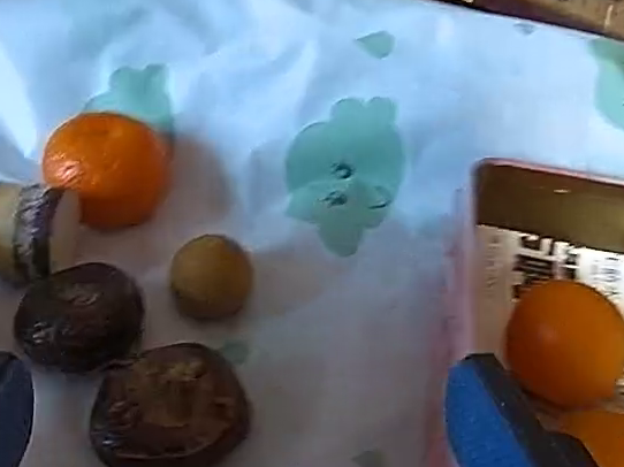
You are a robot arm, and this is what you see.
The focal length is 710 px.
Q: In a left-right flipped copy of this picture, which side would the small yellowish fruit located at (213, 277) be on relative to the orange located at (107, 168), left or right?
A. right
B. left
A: B
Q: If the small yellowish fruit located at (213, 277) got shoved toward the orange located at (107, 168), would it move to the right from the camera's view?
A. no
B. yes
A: A
